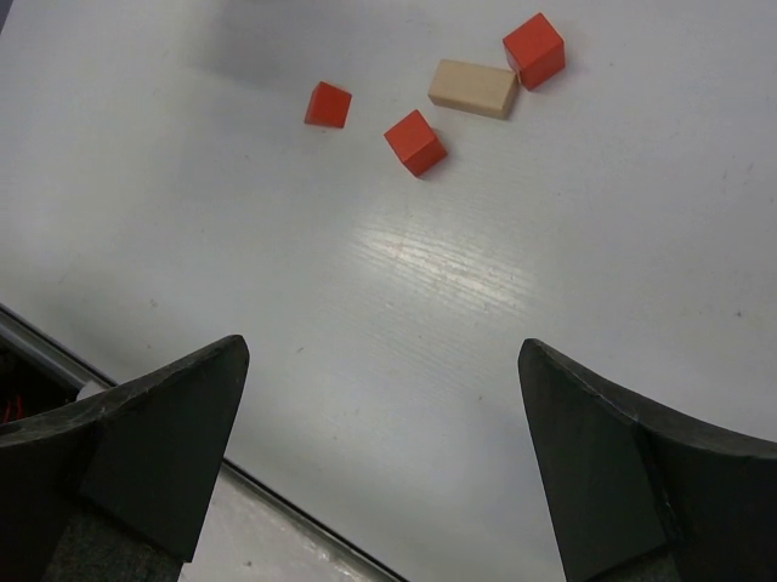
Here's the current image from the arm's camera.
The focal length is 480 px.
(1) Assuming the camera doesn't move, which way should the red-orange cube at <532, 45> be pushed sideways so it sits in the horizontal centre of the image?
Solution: left
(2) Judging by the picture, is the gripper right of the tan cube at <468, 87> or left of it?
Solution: left
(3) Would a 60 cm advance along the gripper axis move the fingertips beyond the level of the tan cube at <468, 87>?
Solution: yes
